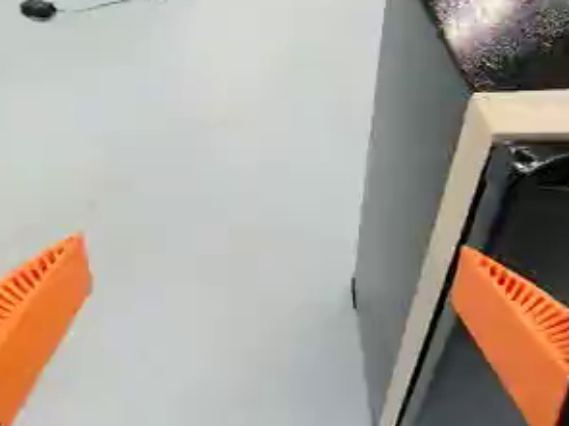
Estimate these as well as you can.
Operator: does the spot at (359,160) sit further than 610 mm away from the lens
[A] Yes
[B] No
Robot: [A]
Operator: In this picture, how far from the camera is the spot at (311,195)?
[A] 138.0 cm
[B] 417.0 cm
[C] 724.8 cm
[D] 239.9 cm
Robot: [A]
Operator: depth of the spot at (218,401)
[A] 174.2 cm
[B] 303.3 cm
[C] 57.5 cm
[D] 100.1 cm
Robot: [D]
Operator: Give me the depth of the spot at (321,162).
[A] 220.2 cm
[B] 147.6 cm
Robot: [B]
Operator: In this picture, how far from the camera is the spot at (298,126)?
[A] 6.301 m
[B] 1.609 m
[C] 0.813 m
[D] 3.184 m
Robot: [B]
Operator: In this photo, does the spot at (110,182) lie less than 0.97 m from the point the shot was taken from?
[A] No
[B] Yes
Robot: [A]
